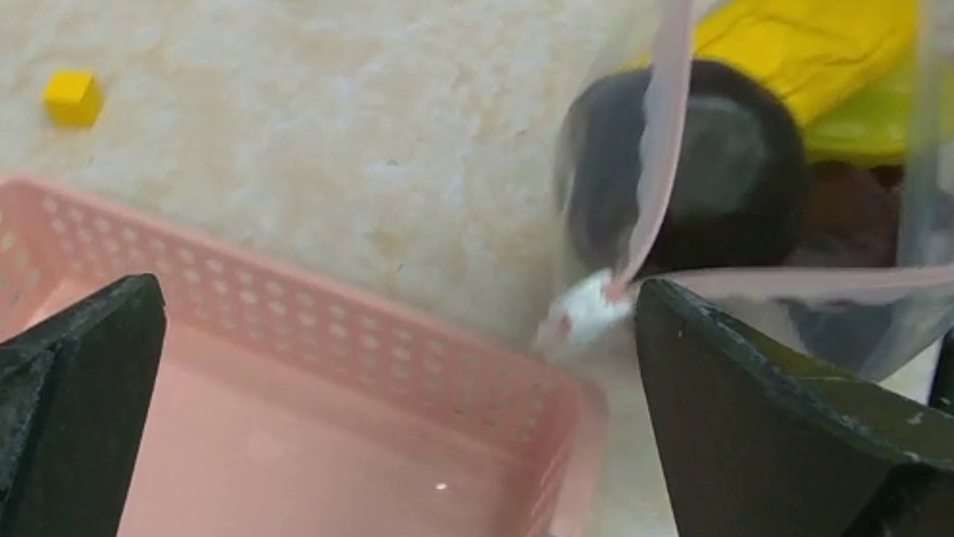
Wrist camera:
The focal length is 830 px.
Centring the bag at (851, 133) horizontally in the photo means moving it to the left.
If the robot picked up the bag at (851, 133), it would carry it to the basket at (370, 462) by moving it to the left in the frame.
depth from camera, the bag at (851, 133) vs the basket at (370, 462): closer
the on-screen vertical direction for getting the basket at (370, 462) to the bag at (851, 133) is up
